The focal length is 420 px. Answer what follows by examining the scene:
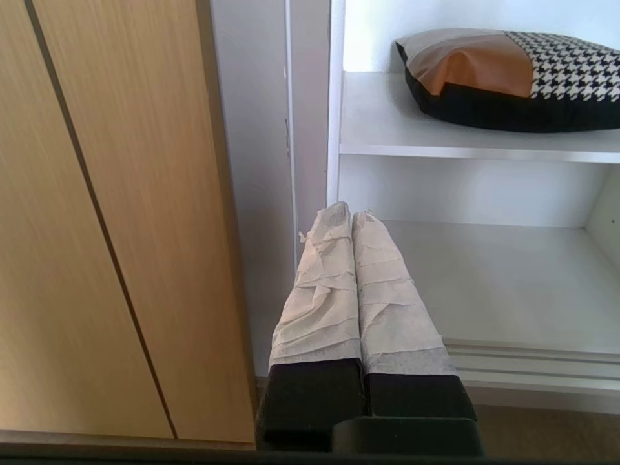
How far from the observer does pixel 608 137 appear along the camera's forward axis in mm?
723

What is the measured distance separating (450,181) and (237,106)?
2.734 feet

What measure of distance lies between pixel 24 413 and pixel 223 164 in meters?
0.629

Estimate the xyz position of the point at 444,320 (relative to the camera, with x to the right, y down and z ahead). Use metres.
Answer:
(0.320, 0.212, 1.002)

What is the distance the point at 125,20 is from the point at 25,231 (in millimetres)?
282

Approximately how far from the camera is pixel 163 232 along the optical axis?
485 millimetres

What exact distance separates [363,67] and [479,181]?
467mm

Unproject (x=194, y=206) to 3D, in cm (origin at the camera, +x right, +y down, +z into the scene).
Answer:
(-12.9, -2.8, 46.6)

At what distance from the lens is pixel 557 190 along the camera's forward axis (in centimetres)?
119.6

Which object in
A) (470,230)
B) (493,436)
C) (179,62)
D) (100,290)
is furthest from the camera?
(470,230)

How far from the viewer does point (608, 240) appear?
109.6 centimetres

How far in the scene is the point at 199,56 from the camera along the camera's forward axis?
383 millimetres

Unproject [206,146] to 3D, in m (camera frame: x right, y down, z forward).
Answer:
(-0.106, -0.088, 0.428)

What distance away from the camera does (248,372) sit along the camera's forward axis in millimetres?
654

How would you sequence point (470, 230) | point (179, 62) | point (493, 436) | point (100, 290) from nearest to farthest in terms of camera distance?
point (179, 62)
point (100, 290)
point (493, 436)
point (470, 230)

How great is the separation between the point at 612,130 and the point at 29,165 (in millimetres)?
904

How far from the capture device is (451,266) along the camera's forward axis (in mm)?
1151

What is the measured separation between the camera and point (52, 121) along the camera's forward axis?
1.359ft

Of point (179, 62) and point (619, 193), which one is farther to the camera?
point (619, 193)

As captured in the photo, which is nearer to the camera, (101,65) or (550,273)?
(101,65)

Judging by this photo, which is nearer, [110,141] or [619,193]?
[110,141]

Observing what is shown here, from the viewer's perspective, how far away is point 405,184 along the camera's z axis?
1.238 meters

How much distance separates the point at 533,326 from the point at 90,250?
942 mm
